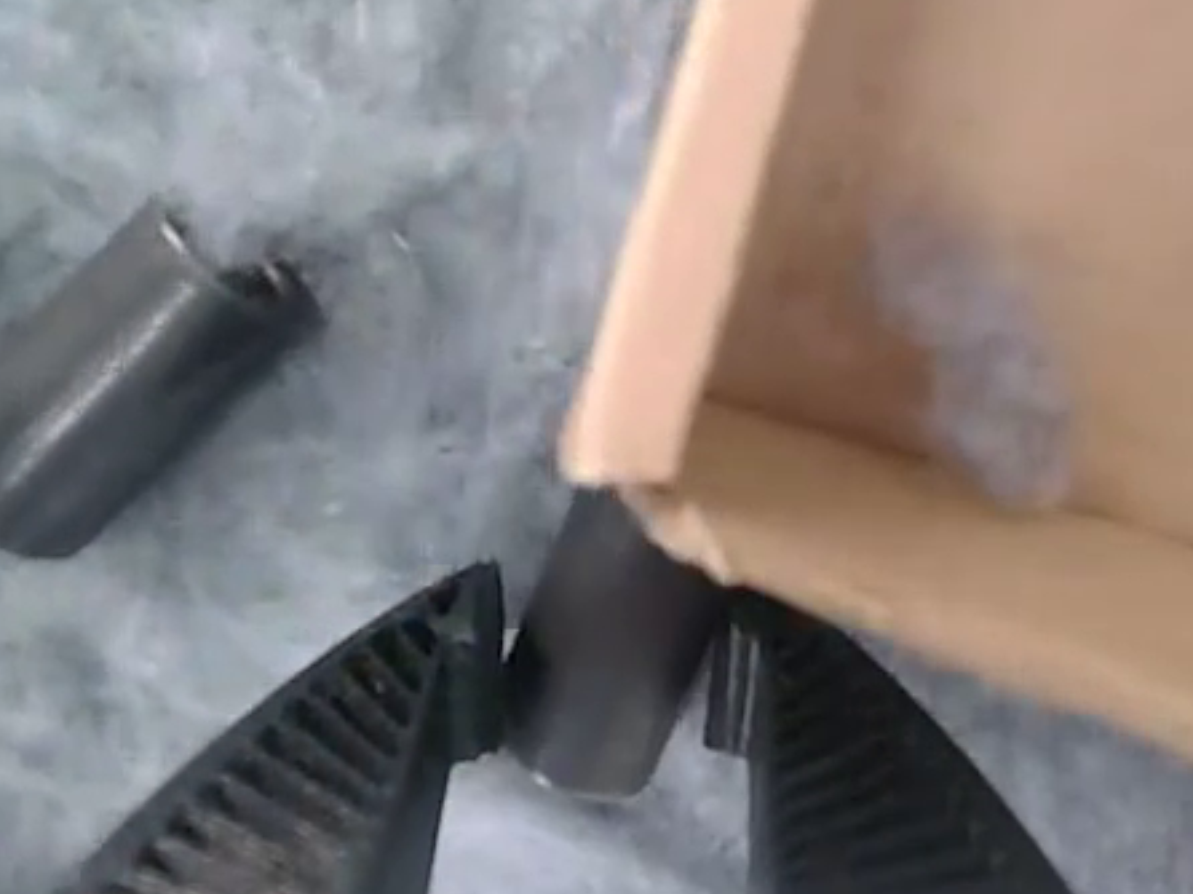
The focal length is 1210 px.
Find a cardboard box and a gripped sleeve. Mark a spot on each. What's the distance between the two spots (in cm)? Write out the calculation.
Cardboard box: at (699, 255), depth ≈ 7.3 cm
Gripped sleeve: at (608, 683), depth ≈ 12.0 cm
Gap in the image plane ≈ 3.7 cm
Depth gap = 12.0 − 7.3 = 4.7 cm
Straight-line distance = √(gap in the image plane² + depth gap²) = √(3.7² + 4.7²) = 6.0 cm
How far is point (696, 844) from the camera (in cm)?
14.4
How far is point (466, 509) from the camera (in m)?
0.14
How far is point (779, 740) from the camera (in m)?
0.10
